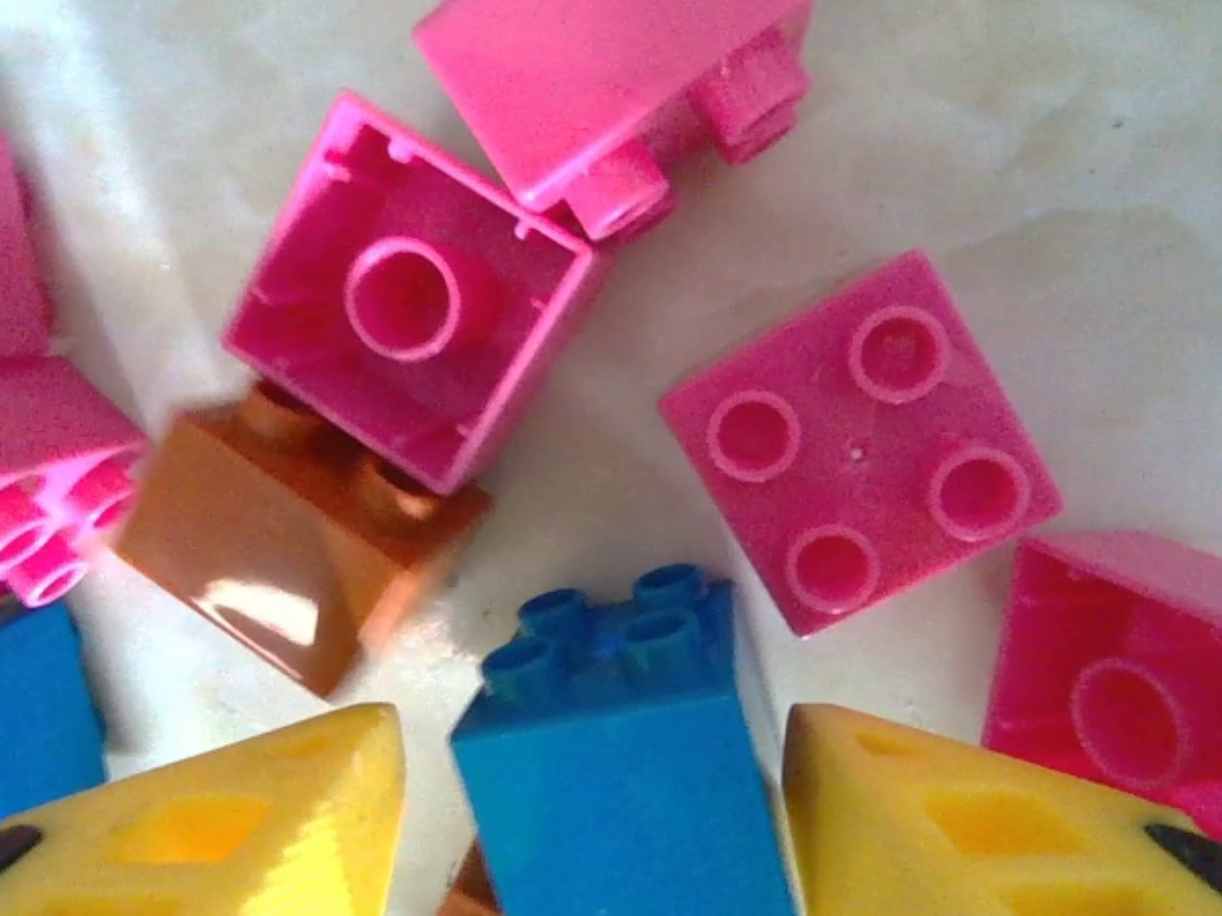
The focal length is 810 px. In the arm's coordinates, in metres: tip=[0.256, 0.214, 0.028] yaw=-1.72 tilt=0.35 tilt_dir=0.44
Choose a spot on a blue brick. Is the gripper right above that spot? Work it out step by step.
Blue brick: at (621, 759)
Spot straight below the gripper: (595, 744)
Offset right in the picture ≈ 0.004 m
Offset up in the picture ≈ 0.005 m
Picture right, in the arm's axes = (cos(yaw), sin(yaw)) = (cos(-1.72), sin(-1.72)) = (-0.149, -0.989)
Picture up, in the arm's axes = (-sin(yaw), cos(yaw)) = (0.989, -0.149)
Move = offset right × picture right + offset up × picture up = 0.004 × (-0.149, -0.989) + 0.005 × (0.989, -0.149) = (0.004, -0.005) m
Target = tip + move = (0.256, 0.214) + (0.004, -0.005) = (0.260, 0.209) m
Distance to move = √(0.004² + (-0.005)²) = 0.006 m
Lined up (within 0.02 m)? 0.006 < 0.02, so yes
